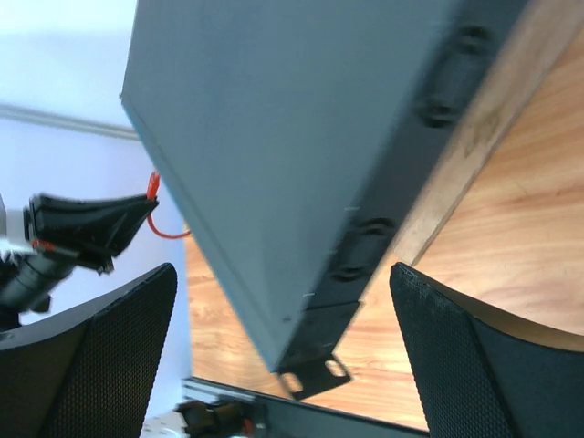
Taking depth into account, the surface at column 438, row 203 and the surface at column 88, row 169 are 931 mm apart.
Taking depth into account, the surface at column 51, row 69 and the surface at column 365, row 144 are 903 mm apart.
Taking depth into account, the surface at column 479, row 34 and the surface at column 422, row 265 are 373 mm apart.
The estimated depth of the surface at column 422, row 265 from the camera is 457 mm.
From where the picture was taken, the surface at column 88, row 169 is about 981 mm away.
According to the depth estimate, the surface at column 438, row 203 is 432 mm from the camera.
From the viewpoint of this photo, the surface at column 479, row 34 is 123 mm away.
